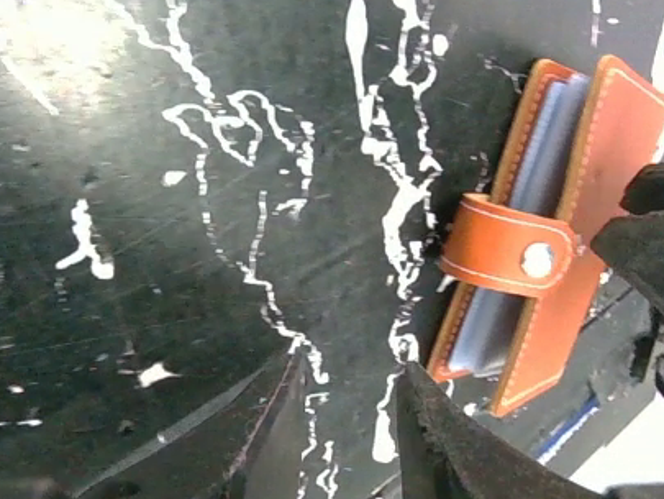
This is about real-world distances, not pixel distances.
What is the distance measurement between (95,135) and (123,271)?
0.086 feet

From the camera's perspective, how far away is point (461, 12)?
0.152 metres

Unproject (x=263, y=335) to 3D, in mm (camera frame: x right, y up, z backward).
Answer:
(-16, -20, -152)

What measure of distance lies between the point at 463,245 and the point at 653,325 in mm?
235

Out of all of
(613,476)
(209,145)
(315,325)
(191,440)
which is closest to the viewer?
(191,440)

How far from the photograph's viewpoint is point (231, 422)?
0.328ft

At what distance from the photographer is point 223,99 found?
12.1 centimetres

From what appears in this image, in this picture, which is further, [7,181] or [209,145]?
[209,145]

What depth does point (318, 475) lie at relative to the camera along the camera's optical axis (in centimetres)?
19.1

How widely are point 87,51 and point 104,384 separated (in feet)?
0.208

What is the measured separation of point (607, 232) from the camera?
0.168 meters

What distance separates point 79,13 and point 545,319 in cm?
15.3

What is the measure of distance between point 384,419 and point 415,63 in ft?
0.362

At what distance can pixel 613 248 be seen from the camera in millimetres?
168

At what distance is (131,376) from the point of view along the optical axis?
0.431ft

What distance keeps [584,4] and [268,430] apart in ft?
0.506

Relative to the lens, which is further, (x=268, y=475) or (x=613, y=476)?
(x=613, y=476)

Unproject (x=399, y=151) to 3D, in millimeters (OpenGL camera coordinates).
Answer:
(16, 23, -157)

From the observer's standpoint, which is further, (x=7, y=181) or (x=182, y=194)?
(x=182, y=194)

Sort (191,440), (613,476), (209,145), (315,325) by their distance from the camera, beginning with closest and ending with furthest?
(191,440) < (209,145) < (315,325) < (613,476)

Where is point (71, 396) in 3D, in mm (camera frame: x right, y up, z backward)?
(-50, -28, -124)

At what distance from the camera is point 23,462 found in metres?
0.122

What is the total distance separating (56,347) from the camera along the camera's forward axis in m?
0.118
